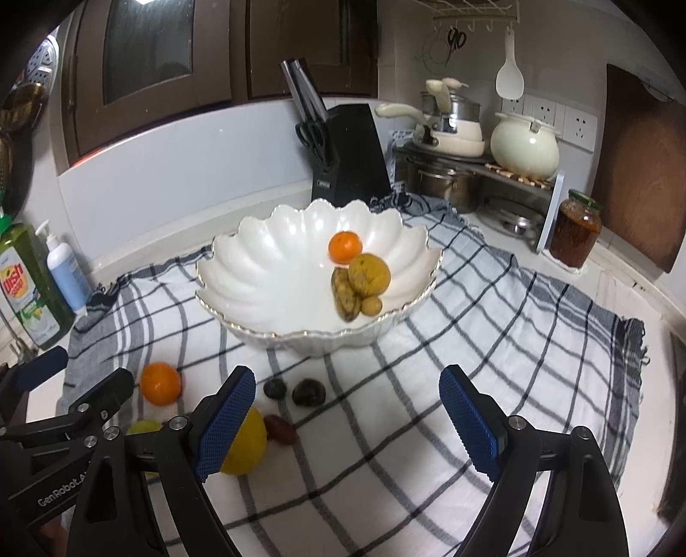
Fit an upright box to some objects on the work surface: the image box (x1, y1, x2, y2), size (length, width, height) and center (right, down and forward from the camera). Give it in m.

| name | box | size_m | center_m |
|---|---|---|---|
| dark brown round fruit | [292, 378, 326, 407] | [0.028, 0.020, 0.019] | [-0.029, 0.100, 0.211] |

